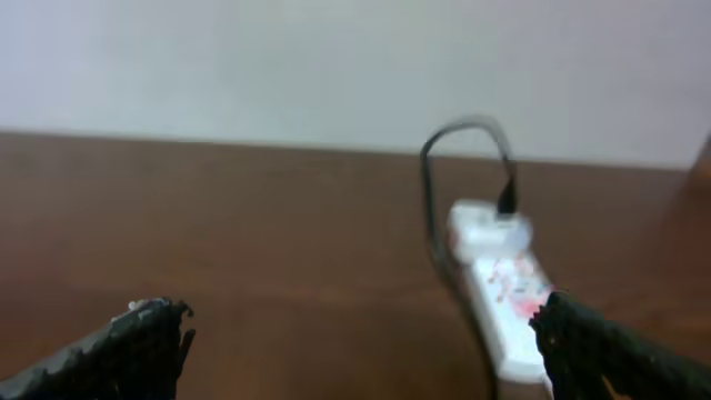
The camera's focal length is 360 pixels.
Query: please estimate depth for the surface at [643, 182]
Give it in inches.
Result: About 20.8 in.
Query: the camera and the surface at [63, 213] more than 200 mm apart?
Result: Yes.
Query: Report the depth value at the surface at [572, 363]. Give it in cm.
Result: About 8.3 cm.
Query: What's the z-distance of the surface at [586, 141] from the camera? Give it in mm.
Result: About 605 mm.
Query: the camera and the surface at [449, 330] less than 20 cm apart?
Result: No.
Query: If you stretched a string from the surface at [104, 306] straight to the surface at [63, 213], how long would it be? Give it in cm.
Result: About 20.0 cm.
